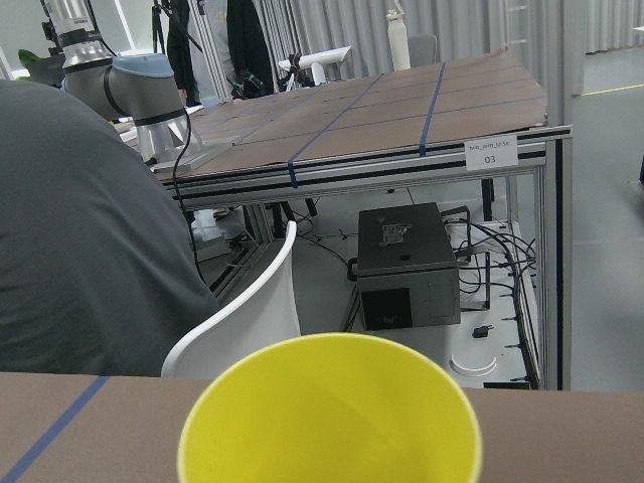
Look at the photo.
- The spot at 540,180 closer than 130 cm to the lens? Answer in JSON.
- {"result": true}
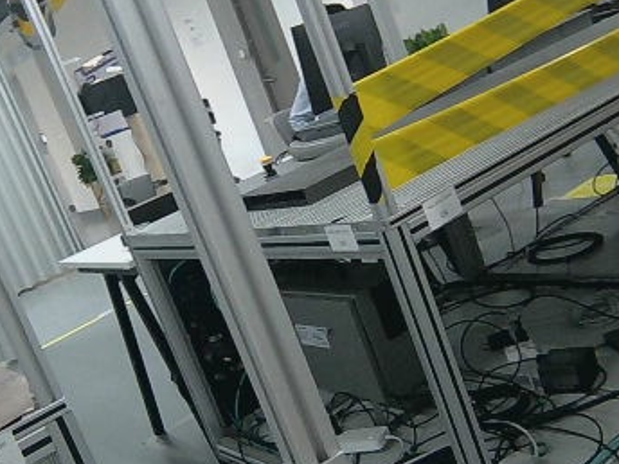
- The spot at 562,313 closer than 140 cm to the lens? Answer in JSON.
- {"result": false}
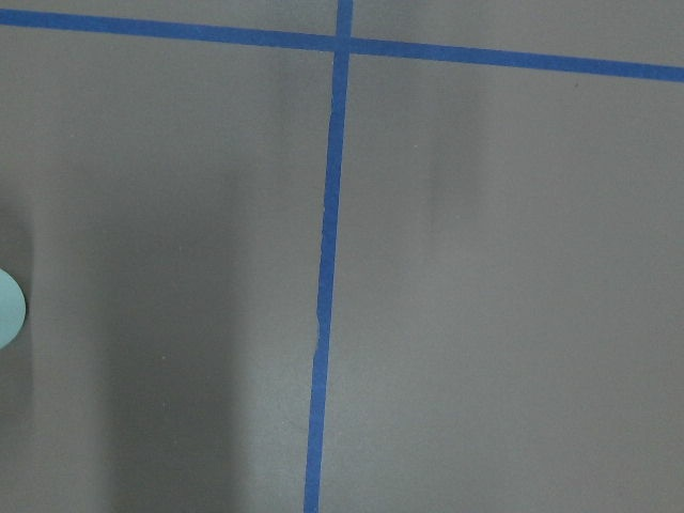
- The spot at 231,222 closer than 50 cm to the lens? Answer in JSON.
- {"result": true}
